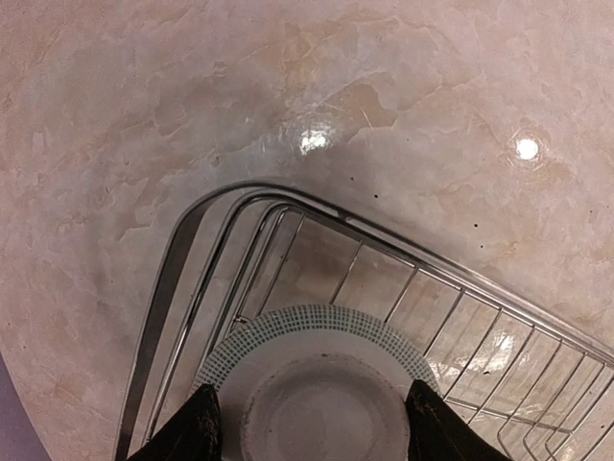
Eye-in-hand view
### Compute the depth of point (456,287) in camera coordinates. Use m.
Looks like 0.186 m.

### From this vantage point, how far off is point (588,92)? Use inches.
It's roughly 6.2 in from the lens.

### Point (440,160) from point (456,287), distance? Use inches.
Best guess: 2.9 in.

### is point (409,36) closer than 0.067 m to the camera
Nope.

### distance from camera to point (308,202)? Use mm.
The camera is 180 mm from point (308,202).

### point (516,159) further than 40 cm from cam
Nope.

